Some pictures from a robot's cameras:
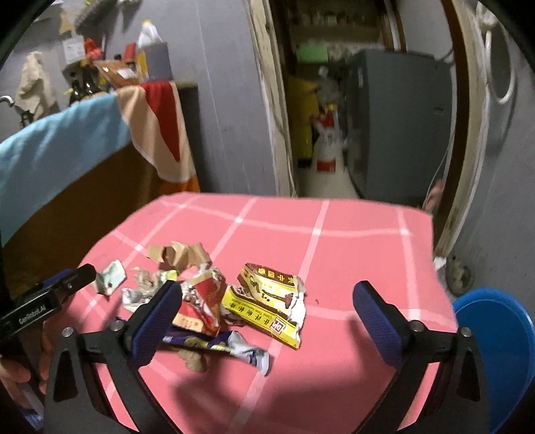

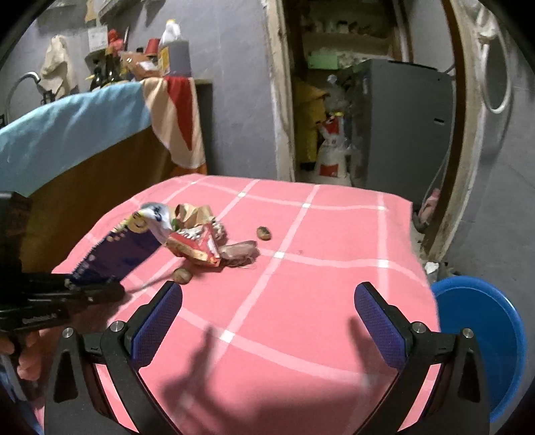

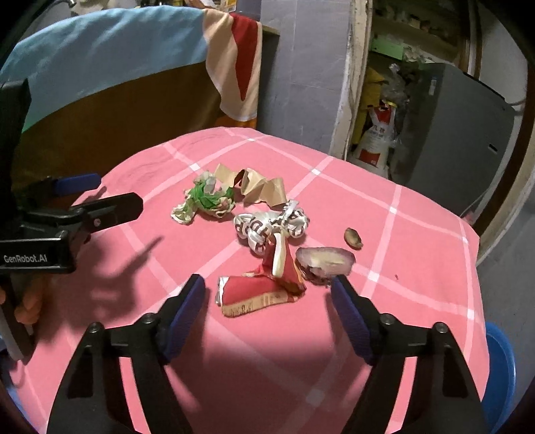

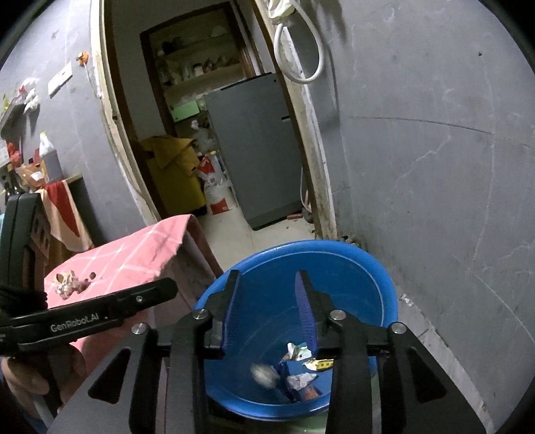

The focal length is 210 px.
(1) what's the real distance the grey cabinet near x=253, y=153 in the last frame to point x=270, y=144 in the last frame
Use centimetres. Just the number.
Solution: 10
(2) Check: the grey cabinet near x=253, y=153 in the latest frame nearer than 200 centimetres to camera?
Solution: yes
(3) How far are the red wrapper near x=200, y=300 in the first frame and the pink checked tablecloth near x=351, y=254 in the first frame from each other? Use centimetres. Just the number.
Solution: 15
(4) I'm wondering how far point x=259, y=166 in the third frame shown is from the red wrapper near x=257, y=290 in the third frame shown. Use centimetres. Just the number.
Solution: 16
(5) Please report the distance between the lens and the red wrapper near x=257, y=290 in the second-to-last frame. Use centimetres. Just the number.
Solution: 12
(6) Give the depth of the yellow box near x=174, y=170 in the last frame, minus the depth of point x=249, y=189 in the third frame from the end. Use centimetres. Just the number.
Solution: 119
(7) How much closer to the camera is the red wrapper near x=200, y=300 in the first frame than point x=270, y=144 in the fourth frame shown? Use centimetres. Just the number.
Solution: 92
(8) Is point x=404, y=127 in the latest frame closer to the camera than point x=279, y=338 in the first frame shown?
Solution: no
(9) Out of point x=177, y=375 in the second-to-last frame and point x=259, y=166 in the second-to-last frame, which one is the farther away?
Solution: point x=259, y=166 in the second-to-last frame
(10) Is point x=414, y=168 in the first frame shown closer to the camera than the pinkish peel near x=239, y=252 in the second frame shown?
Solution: no
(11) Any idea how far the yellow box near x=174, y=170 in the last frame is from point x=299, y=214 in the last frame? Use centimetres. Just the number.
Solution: 106
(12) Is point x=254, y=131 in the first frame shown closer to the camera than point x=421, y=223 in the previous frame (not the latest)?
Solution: no
